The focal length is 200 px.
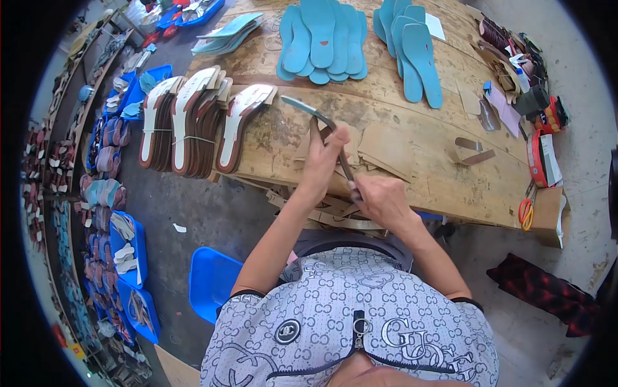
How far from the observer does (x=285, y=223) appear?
0.301 meters

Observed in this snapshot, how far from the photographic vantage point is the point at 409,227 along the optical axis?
0.303 meters

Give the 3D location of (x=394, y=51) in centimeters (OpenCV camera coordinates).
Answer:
(19.2, -38.1, 40.7)

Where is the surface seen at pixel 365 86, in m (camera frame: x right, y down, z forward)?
(0.106, -0.266, 0.437)

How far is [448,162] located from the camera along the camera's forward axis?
425 millimetres

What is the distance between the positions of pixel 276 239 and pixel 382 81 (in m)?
0.449

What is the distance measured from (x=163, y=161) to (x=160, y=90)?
6.80 inches

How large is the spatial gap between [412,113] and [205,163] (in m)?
0.518

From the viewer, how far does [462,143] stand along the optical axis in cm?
44.0

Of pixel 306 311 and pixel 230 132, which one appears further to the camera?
pixel 230 132

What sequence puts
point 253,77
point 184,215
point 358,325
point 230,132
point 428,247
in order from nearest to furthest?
1. point 358,325
2. point 428,247
3. point 230,132
4. point 253,77
5. point 184,215

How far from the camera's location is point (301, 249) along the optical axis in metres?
0.465

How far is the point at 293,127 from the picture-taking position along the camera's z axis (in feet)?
1.412

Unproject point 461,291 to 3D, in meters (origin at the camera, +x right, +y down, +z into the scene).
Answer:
(0.275, 0.193, 0.284)

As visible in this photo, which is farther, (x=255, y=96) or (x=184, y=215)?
(x=184, y=215)

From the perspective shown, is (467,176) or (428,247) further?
(467,176)

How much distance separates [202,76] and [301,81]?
9.64 inches

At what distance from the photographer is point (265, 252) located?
301mm

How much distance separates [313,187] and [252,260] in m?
0.159

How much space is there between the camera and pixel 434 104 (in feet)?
1.394

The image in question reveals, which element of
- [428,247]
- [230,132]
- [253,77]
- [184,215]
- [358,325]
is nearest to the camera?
[358,325]

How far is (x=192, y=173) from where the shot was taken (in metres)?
0.350

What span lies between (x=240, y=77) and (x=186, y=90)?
0.185 meters
